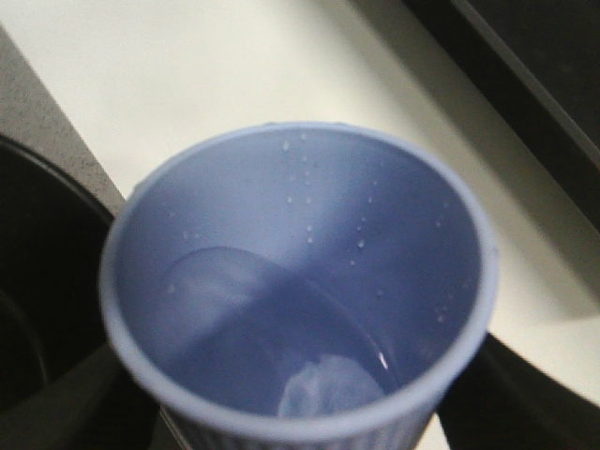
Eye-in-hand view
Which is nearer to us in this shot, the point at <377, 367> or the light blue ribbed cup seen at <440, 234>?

The light blue ribbed cup seen at <440, 234> is nearer.

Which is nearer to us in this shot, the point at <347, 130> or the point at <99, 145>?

The point at <347, 130> is nearer.

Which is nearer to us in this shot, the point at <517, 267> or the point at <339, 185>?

The point at <339, 185> is nearer.

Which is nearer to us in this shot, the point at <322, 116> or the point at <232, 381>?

The point at <232, 381> is nearer.

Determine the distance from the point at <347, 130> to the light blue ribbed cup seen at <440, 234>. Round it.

4 cm or so.

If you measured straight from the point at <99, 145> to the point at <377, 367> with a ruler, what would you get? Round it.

They're about 41 cm apart.

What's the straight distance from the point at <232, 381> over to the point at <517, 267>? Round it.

Around 28 cm, point to point.

